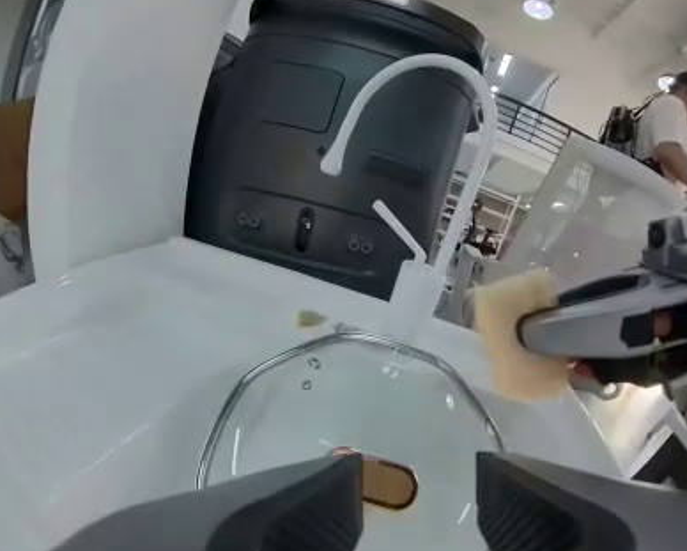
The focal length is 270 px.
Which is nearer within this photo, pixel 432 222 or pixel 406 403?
pixel 406 403

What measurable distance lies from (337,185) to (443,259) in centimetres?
32.4

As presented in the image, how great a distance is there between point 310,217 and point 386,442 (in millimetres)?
439

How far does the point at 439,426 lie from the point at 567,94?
6748 mm

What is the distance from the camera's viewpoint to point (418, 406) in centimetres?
29.0

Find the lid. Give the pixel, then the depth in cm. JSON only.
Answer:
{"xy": [328, 413], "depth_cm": 31.3}

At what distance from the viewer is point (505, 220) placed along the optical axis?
16.127 feet

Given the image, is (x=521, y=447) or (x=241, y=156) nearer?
(x=521, y=447)

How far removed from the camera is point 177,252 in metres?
0.468

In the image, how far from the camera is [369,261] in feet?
1.885

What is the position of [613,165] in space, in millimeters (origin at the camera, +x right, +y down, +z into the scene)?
(493, -243, 336)

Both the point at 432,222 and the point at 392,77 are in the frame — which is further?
the point at 432,222

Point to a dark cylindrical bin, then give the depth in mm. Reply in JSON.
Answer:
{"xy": [294, 131], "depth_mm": 517}

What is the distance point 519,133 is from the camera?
4.481m

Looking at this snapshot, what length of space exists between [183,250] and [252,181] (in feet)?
0.628

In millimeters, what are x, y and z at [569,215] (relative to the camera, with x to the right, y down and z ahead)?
(467, -151, 437)

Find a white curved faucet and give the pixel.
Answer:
[424, 64]

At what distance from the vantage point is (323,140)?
1.686ft

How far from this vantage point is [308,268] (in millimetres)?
590

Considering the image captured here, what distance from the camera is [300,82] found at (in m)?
0.491
